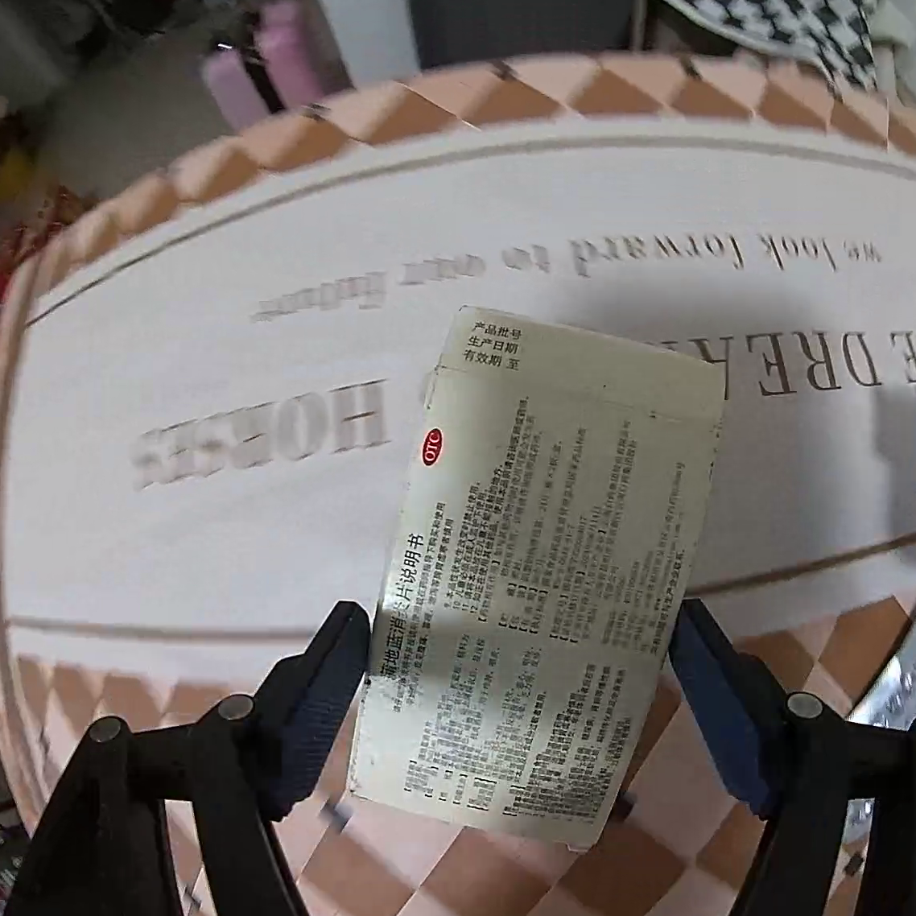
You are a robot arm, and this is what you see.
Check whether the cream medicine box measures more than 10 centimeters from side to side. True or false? False
